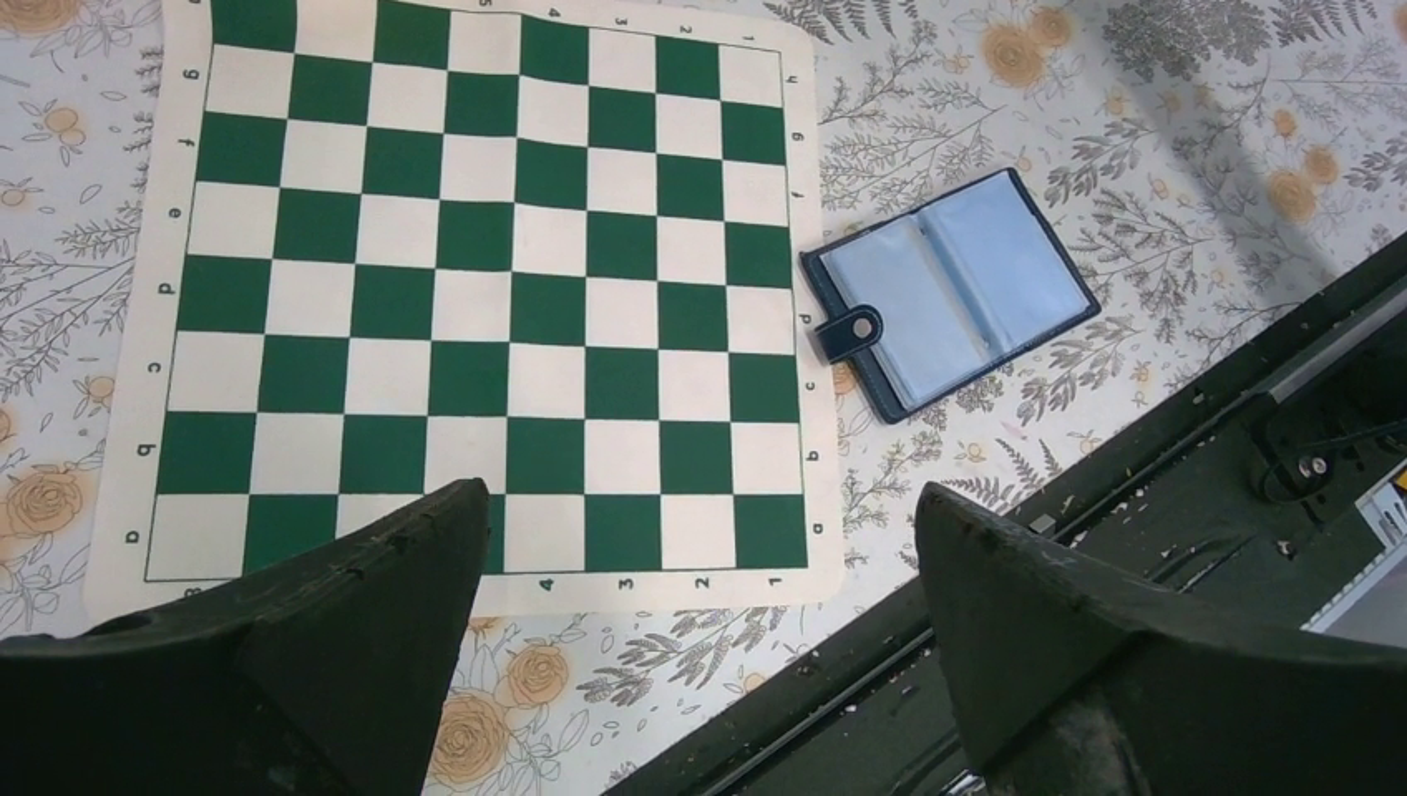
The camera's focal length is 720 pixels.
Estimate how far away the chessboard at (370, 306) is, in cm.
34.4
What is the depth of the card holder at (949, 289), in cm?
40.0
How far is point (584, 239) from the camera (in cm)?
36.9
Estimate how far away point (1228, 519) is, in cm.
41.8
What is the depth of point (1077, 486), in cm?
40.9
